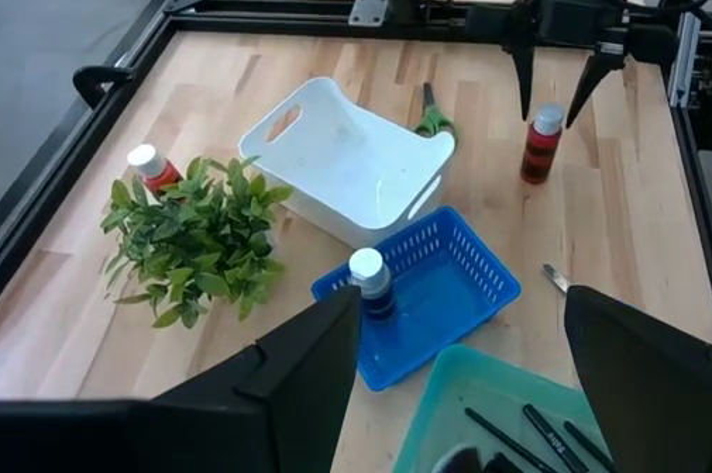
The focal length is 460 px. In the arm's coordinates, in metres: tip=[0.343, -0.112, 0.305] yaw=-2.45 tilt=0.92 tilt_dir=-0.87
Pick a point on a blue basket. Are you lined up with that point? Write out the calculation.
Blue basket: pixel (461, 270)
Where the gripper would land, going straight down: (444, 455)
Error right in the image ≈ 0.021 m
Error up in the image ≈ 0.170 m
Image right, in the arm's axes = (cos(yaw), sin(yaw)) = (cos(-2.45), sin(-2.45)) = (-0.770, -0.638)
Image up, in the arm's axes = (-sin(yaw), cos(yaw)) = (0.638, -0.770)
Move = error right × image right + error up × image up = 0.021 × (-0.770, -0.638) + 0.170 × (0.638, -0.770) = (0.092, -0.144) m
New position = tip + move = (0.343, -0.112) + (0.092, -0.144) = (0.435, -0.256) m
Length of the move = √(0.092² + (-0.144)²) = 0.171 m
Lined up (within 0.02 m)? 0.171 ≥ 0.02, so no
